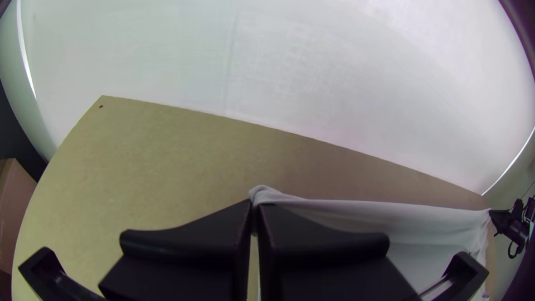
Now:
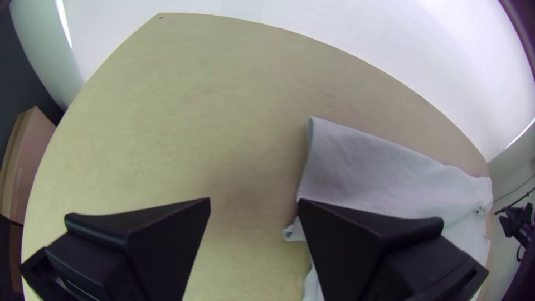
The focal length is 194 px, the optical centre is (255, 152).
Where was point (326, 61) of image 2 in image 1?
[304, 175]
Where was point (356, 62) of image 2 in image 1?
[346, 158]
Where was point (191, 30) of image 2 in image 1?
[126, 138]
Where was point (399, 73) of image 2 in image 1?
[399, 152]
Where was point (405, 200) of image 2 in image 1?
out of view
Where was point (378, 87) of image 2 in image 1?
[373, 195]
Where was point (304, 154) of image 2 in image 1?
out of view
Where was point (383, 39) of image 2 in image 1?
[383, 117]
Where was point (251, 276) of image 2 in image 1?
out of view
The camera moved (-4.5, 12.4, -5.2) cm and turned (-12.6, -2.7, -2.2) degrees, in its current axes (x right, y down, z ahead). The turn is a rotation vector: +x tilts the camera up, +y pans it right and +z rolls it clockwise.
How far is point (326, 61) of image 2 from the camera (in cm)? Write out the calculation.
Same point in image 1: (304, 175)
Lens distortion: too large to triangulate
Depth ≈ 26.0 cm
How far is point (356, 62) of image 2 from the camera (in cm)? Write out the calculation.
Same point in image 1: (346, 158)
Lens distortion: too large to triangulate
Depth ≈ 28.4 cm
